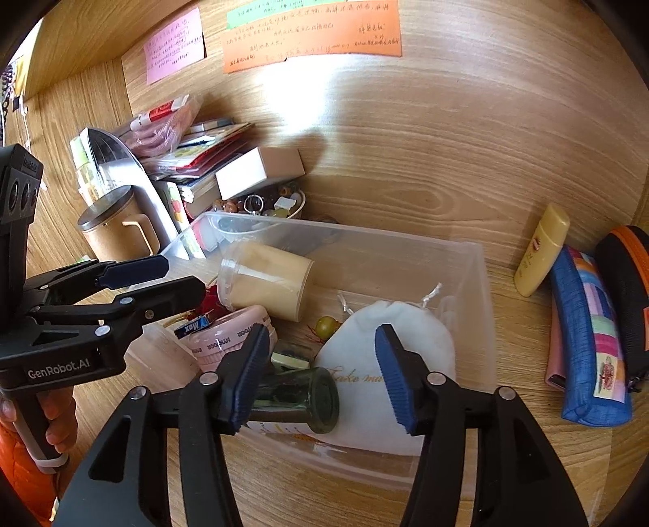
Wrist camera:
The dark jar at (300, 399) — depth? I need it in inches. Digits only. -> 4.7
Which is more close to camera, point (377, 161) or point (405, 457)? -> point (405, 457)
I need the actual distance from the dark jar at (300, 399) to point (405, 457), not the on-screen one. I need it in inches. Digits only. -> 3.5
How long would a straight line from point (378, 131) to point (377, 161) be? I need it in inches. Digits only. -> 1.3
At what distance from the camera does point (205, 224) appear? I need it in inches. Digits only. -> 9.9
